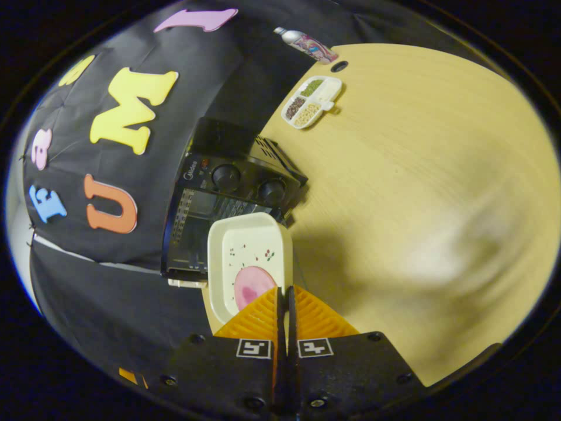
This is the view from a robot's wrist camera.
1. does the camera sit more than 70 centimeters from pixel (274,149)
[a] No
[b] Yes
[a]
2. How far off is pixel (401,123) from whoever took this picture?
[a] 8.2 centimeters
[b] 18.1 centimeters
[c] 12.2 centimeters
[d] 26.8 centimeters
[b]
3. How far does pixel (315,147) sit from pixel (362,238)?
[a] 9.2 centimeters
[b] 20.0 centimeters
[b]
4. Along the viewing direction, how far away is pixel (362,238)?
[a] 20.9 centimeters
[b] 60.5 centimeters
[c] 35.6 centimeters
[a]
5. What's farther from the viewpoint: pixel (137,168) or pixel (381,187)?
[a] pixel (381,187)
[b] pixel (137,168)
[b]
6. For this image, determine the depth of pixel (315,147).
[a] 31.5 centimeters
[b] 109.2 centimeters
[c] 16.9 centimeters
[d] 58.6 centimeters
[a]
